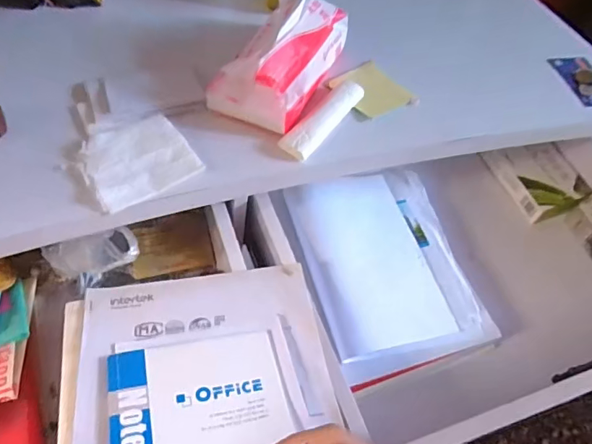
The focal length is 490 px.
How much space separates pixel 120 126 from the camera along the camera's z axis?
1.523ft

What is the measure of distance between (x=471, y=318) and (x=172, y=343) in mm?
319

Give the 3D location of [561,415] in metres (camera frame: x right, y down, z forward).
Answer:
(0.626, 0.458, 1.197)

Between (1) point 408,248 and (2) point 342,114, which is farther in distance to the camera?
(1) point 408,248

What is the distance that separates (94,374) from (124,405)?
4.0cm

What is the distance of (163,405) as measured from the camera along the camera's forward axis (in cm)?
38.3

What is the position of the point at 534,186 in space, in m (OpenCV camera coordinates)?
(0.302, -0.045, 0.639)

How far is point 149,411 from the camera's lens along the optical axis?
378mm

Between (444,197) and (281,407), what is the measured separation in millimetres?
391

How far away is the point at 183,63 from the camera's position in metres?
0.54

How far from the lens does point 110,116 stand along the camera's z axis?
0.47 meters

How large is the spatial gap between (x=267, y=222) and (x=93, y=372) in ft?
0.74

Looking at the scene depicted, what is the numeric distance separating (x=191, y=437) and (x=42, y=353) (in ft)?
0.66

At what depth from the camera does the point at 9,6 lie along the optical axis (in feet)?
1.78

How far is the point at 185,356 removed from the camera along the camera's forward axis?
1.368 feet

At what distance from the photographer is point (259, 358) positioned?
42.7 centimetres

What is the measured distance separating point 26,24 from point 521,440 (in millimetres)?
1258

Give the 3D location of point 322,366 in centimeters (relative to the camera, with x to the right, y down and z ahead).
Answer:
(2.3, 12.8, 43.5)

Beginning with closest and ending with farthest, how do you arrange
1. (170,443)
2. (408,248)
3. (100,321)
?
(170,443) → (100,321) → (408,248)

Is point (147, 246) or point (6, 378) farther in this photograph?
point (147, 246)

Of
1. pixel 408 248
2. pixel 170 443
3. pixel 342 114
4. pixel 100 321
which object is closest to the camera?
pixel 170 443

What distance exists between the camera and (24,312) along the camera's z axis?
453 millimetres

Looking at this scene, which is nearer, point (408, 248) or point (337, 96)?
point (337, 96)
